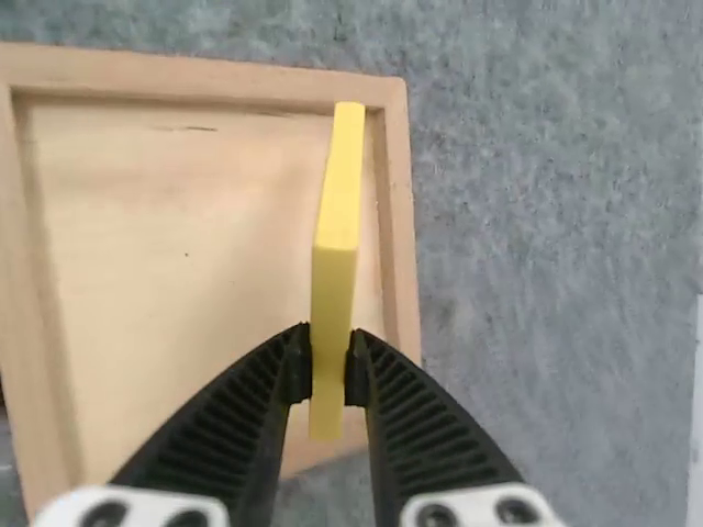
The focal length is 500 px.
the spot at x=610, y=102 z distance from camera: 0.294 metres
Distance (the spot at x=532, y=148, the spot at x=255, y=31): 0.152 metres
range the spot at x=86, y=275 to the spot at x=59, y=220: 0.016 metres
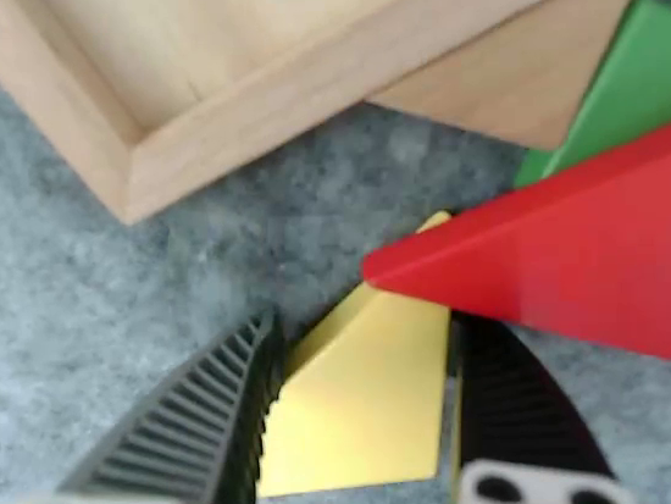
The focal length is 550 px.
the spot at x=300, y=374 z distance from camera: 0.104 metres
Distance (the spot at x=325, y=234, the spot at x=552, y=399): 0.045 metres
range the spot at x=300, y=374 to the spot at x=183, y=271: 0.030 metres
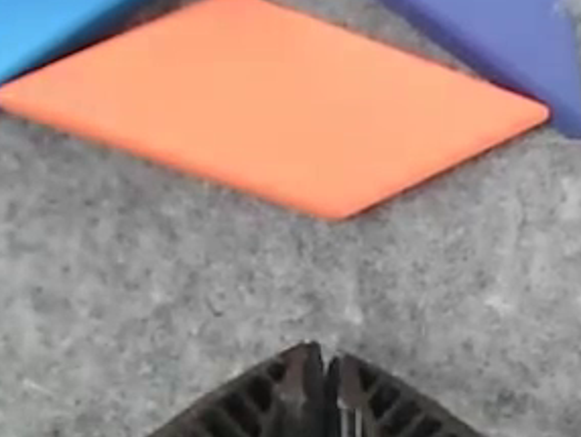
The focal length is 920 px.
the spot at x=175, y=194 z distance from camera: 0.136 metres
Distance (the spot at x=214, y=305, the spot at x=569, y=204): 0.057 metres
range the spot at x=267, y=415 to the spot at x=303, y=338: 0.025 metres
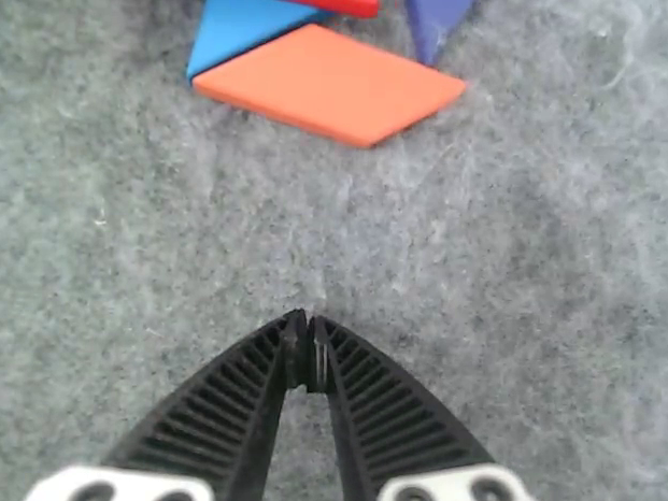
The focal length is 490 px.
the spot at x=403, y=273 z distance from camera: 0.143 metres
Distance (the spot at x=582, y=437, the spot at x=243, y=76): 0.146 metres
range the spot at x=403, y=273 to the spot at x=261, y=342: 0.048 metres
